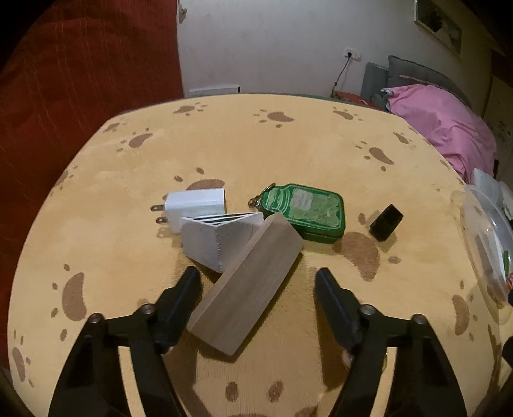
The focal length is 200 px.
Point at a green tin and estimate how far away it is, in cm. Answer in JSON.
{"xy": [308, 210], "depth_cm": 14.2}
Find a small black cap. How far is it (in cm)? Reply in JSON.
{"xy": [386, 222], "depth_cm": 13.6}
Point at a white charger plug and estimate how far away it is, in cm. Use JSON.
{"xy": [194, 205], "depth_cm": 12.8}
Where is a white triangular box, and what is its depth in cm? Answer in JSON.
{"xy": [215, 239], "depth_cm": 10.9}
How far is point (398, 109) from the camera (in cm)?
103.4
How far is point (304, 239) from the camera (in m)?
0.148
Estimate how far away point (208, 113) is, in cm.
29.1
